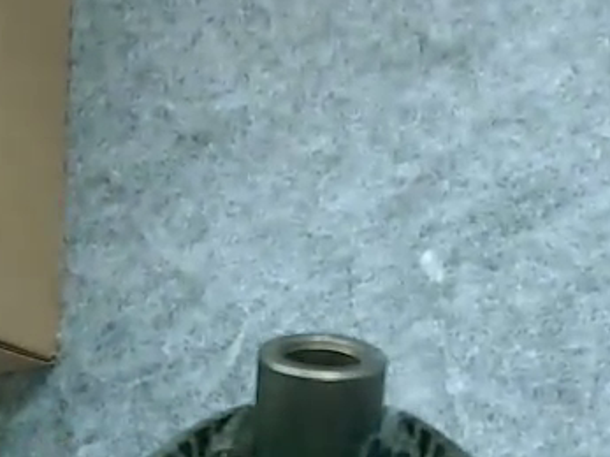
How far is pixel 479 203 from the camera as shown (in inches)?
8.01

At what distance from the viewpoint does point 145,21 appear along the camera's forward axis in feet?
0.852

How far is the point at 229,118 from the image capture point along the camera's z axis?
9.30 inches

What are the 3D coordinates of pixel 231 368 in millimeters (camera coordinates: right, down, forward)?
(-19, 37, 207)

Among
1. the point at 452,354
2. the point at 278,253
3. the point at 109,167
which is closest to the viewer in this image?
the point at 452,354

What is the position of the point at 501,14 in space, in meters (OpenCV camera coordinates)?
(0.055, -0.059, 0.221)

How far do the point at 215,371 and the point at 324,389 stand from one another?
107 mm

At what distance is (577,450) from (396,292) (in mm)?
58

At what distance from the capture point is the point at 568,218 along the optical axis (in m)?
0.195

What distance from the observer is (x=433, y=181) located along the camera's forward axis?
209 mm

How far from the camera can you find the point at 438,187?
0.683 feet

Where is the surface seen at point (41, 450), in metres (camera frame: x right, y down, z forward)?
(-0.070, 0.060, 0.215)

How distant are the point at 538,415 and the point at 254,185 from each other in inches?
3.92

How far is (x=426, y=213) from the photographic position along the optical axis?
0.207 metres

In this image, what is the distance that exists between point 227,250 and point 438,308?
6.1 centimetres

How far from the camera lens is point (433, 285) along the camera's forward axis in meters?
0.199

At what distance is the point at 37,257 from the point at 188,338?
47mm

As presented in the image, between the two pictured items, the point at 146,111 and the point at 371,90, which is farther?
the point at 146,111

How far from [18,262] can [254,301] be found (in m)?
0.062

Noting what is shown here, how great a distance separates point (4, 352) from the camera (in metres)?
0.206

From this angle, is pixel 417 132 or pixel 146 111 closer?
pixel 417 132

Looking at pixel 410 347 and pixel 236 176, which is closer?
pixel 410 347

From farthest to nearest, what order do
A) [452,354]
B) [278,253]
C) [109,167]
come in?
[109,167] → [278,253] → [452,354]
